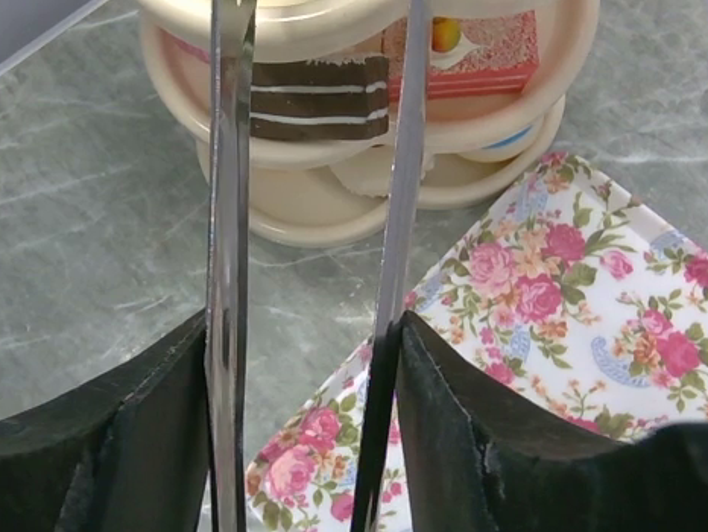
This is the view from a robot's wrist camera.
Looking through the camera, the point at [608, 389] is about 36.2 centimetres away.
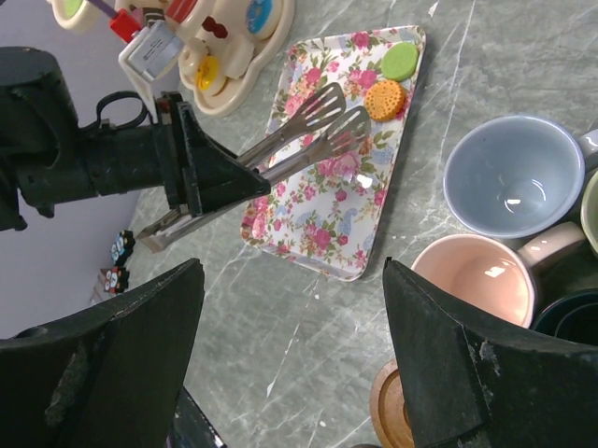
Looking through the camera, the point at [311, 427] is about 42.4 centimetres away.
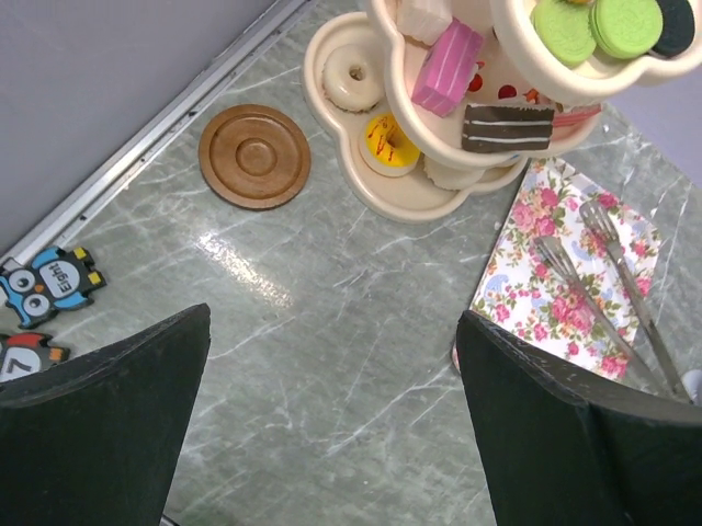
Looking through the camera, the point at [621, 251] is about 53.7 centimetres away.
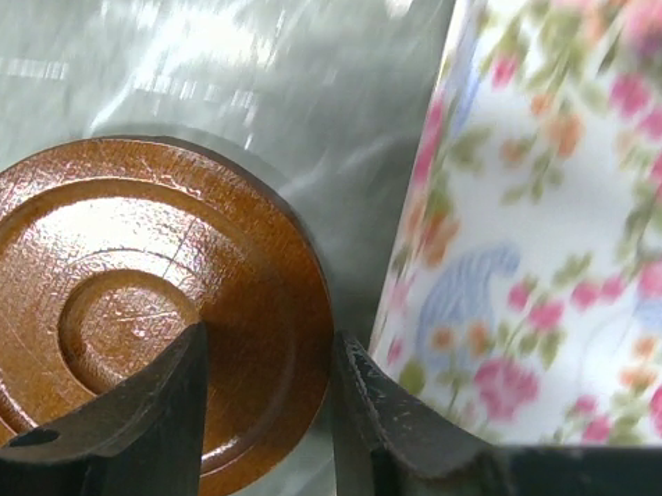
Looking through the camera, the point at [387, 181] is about 14.8 centimetres away.
